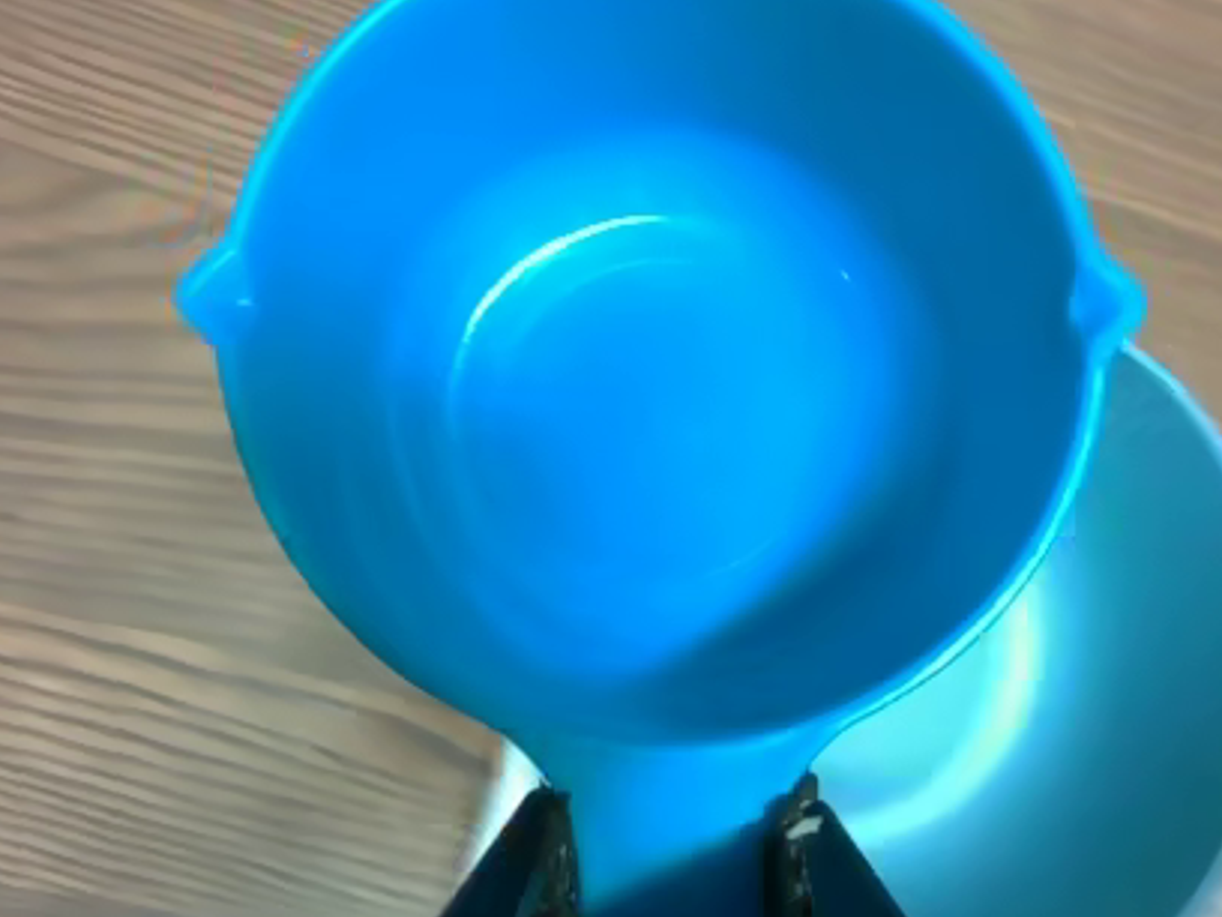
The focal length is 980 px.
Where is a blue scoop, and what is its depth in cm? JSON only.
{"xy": [663, 304], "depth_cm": 13.3}
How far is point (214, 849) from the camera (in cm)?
26.8
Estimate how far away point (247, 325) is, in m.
0.09
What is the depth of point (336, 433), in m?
0.11
